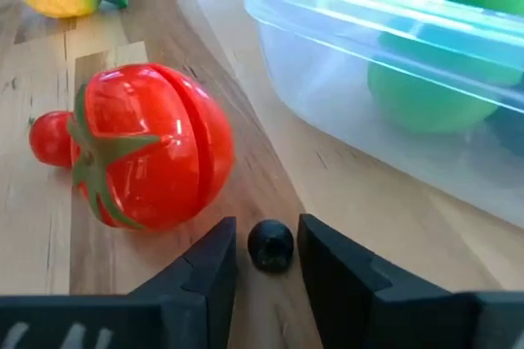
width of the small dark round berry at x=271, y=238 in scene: 1.5 cm
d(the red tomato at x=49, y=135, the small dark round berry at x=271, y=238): 9.8 cm
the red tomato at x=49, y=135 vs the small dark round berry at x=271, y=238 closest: the small dark round berry
